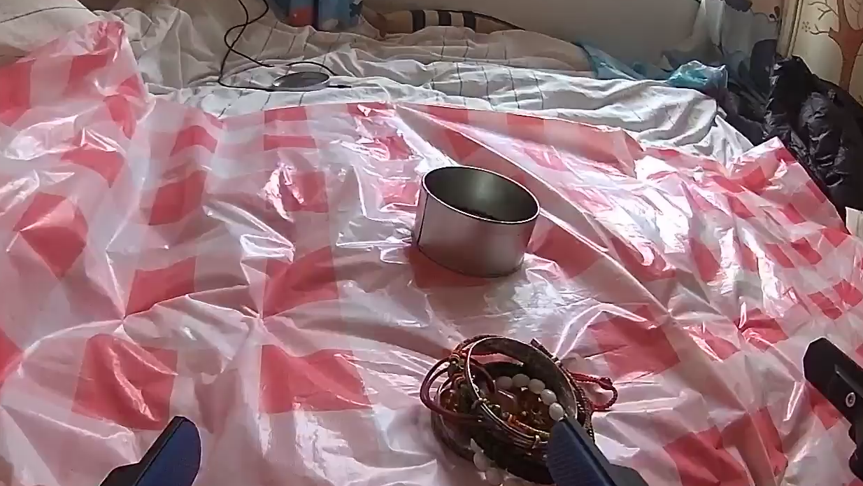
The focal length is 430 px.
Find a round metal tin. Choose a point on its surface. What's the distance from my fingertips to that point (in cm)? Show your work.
Where the fingertips would meet: at (369, 412), depth ≈ 13.1 cm
Round metal tin: at (478, 228), depth ≈ 30.0 cm
Forward = object depth - fingertip depth = 30.0 - 13.1 = 16.9 cm
Right of the fingertips ≈ 7.7 cm
Down from the fingertips ≈ -8.5 cm
Total distance = √(forward² + right² + down²) = √(16.9² + 7.7² + (-8.5)²) = 20.4 cm
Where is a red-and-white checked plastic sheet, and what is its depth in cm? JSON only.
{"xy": [305, 335], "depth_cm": 26.6}
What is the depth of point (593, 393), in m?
0.236
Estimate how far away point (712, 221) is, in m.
0.416
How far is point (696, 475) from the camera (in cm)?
18.2
